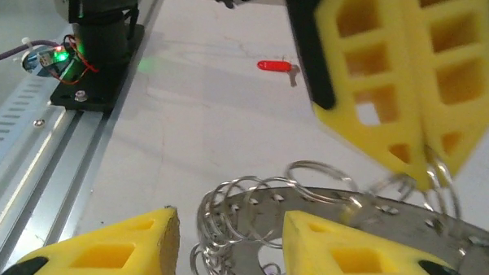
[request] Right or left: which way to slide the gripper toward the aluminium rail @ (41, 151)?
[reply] left
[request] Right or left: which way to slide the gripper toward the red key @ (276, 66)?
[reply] right
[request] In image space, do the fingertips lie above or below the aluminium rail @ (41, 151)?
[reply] below
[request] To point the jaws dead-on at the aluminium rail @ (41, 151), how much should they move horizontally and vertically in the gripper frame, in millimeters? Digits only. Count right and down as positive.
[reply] -181, 100
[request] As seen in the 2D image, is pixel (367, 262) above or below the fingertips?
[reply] below
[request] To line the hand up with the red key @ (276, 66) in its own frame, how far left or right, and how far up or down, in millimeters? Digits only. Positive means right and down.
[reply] 64, 74
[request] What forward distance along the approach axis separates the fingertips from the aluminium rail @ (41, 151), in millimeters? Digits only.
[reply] 184
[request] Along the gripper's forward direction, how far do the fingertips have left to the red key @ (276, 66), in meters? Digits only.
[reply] 0.362
